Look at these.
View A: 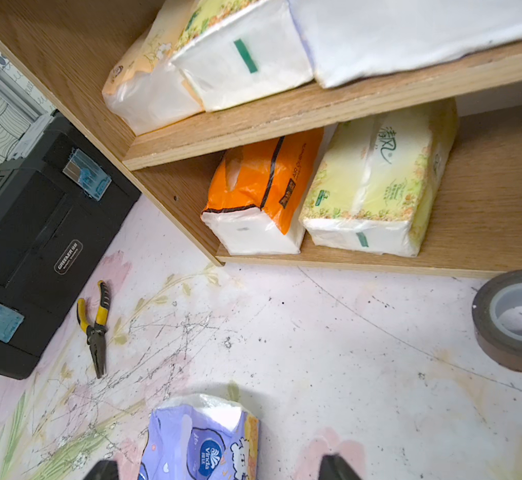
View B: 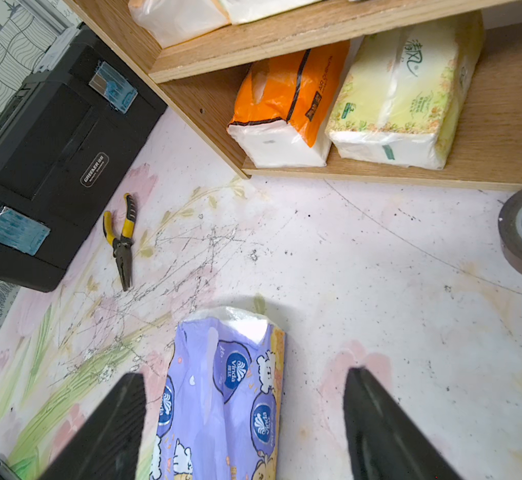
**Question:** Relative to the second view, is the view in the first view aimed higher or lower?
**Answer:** higher

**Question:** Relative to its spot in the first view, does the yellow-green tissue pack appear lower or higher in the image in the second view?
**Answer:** higher

